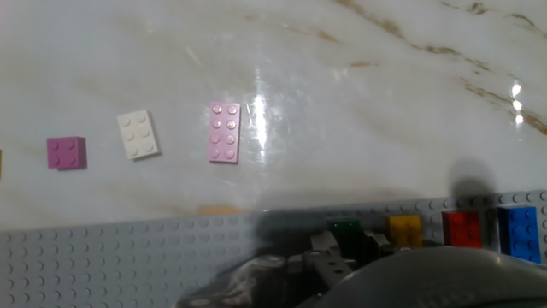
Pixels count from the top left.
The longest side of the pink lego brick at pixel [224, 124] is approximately three centimetres.
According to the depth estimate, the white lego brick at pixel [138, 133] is twenty-one centimetres from the camera.
